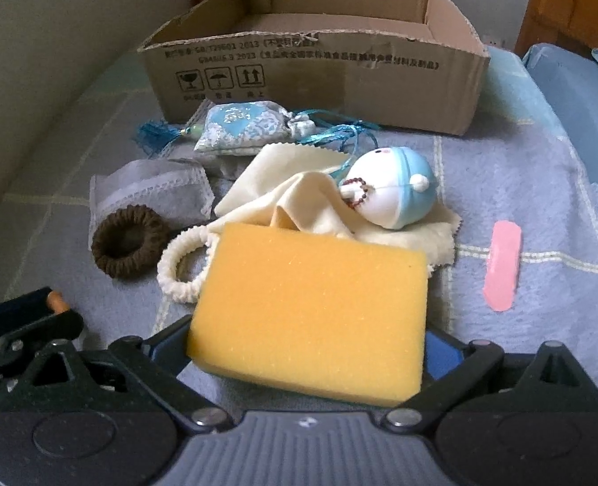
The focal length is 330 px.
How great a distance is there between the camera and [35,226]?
0.21 meters

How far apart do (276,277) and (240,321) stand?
23mm

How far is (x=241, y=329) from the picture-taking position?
0.394ft

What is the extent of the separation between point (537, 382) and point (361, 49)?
0.20 metres

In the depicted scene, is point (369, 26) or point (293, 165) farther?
point (369, 26)

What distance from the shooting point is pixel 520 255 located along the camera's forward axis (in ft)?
0.57

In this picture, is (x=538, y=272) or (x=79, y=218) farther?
(x=79, y=218)

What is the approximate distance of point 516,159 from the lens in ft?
0.72

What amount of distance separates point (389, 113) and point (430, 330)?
16.6 cm

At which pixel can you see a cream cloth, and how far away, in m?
[292, 188], 0.149 m

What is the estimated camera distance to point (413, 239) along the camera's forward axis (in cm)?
17.4

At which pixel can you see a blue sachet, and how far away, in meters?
(244, 126), 0.190 meters

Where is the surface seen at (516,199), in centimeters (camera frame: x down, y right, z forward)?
(-3.1, 15.5, 19.9)

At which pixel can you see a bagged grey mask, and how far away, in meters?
[150,192], 0.189 meters

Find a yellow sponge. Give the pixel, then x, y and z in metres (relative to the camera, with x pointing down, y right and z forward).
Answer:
(310, 313), at (0.026, 0.004, 0.123)

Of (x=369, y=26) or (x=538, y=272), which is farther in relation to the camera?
(x=369, y=26)

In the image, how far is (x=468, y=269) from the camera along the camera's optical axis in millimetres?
175

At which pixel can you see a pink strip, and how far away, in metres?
(504,268), 0.169 metres

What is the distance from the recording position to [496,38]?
0.86 metres

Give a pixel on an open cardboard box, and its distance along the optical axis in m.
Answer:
(319, 72), 0.204 m

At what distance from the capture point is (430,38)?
1.041 ft

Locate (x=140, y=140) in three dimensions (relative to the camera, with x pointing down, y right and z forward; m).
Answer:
(-0.088, -0.137, 0.253)

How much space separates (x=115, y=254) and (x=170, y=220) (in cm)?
4.1
